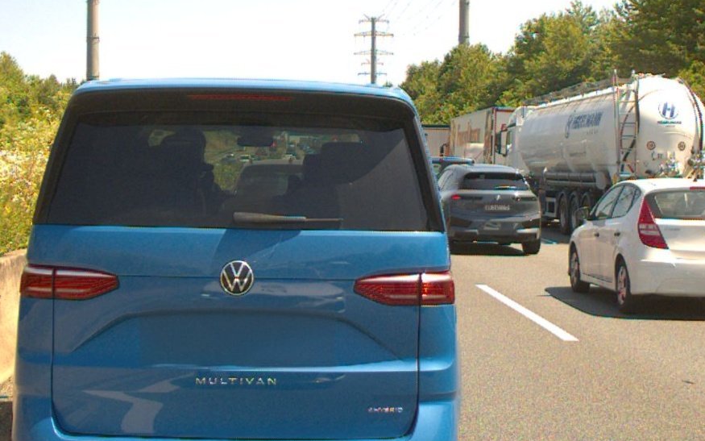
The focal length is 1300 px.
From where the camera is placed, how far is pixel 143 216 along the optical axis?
16.3 ft

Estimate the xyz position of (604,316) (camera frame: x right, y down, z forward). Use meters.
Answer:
(2.77, 1.00, 14.49)

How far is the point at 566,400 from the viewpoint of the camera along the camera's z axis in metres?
9.03

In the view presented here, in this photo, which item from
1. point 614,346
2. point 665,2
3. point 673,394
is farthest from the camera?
point 665,2

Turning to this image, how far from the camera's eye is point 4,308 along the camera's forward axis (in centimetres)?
967

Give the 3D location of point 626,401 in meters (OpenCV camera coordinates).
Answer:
(1.83, 1.15, 8.84)

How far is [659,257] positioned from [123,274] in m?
10.1

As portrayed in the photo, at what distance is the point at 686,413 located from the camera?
27.9 ft

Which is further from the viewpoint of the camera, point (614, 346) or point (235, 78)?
point (614, 346)

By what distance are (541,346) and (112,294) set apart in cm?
727

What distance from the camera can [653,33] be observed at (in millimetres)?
69401

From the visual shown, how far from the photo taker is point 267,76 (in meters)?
5.66

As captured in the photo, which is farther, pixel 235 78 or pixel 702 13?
pixel 702 13

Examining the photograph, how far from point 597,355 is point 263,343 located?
6.66 meters

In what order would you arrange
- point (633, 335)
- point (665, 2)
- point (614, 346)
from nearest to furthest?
1. point (614, 346)
2. point (633, 335)
3. point (665, 2)

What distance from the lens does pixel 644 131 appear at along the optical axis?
3000 cm

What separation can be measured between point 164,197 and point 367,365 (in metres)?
1.01

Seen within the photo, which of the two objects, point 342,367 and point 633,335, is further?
point 633,335

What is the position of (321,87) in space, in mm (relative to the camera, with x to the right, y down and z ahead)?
(-120, -489, 5000)

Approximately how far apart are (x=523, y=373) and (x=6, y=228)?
13.5 ft

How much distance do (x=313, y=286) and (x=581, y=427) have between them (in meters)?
3.52

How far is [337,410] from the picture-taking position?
500cm

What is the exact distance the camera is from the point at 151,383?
4.95m
